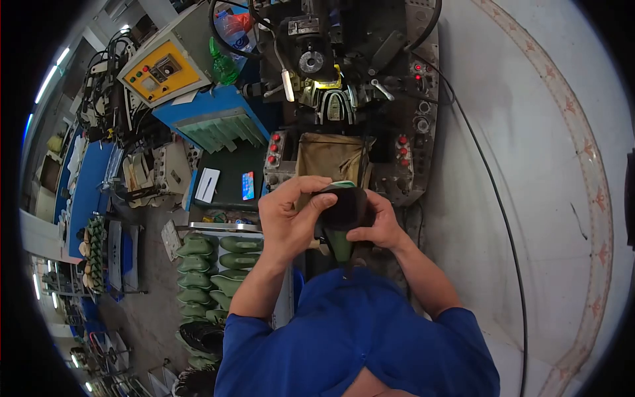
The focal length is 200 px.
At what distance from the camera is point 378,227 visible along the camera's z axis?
35.5 centimetres

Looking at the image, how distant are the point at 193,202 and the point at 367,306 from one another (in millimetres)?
1217

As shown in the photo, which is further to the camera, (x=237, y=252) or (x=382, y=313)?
(x=237, y=252)

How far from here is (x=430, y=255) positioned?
1.316 m

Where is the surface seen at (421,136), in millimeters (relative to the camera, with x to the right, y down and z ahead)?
(495, -357, 1016)

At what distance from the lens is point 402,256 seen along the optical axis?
38.9 centimetres

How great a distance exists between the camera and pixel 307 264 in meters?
1.439

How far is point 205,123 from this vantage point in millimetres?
846

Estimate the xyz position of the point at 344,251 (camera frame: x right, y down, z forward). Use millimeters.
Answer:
(23, 94, 366)

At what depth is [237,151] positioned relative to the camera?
1113 mm

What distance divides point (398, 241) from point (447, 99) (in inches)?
43.46

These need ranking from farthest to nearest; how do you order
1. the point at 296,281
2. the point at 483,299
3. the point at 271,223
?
the point at 296,281, the point at 483,299, the point at 271,223

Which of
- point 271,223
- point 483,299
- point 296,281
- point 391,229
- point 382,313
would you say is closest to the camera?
point 271,223

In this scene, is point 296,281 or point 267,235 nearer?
point 267,235

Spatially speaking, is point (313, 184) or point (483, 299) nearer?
point (313, 184)

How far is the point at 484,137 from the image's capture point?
678 millimetres

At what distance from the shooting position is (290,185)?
0.261 m

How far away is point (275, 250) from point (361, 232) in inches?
5.78

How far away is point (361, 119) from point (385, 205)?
1.316 feet

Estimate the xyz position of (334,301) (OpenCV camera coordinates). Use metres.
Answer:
(0.004, 0.204, 0.376)

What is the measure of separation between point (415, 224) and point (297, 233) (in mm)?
1506

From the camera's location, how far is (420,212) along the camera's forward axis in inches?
63.60

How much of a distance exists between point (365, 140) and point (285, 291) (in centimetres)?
91.6
